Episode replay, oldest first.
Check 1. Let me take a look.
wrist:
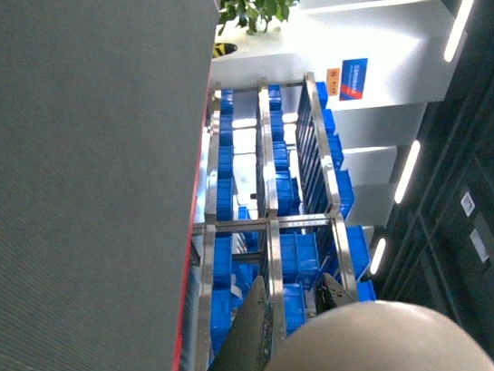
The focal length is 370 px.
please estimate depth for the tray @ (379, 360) approximately 0.070 m
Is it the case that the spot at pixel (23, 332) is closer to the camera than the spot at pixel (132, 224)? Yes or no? yes
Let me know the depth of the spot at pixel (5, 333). approximately 0.194 m
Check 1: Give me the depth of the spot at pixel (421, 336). approximately 0.074 m
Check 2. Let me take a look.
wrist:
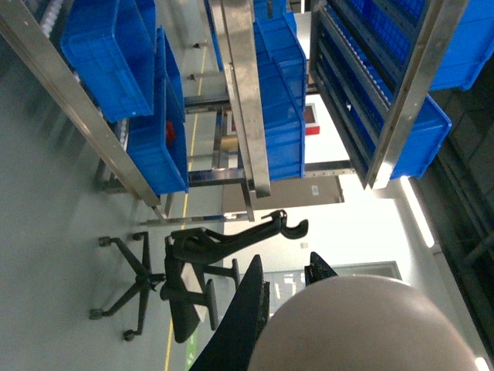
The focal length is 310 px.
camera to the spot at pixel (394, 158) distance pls approximately 1.320 m
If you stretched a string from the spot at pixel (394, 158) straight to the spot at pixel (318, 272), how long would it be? approximately 1.360 m
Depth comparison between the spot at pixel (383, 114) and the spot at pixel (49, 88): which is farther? the spot at pixel (383, 114)
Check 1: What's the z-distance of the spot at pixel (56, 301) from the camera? approximately 0.239 m
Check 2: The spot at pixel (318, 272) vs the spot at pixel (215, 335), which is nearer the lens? the spot at pixel (215, 335)
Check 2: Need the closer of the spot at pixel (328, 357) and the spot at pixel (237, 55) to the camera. the spot at pixel (328, 357)
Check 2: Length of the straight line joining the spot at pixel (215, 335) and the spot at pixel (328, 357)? approximately 0.027 m
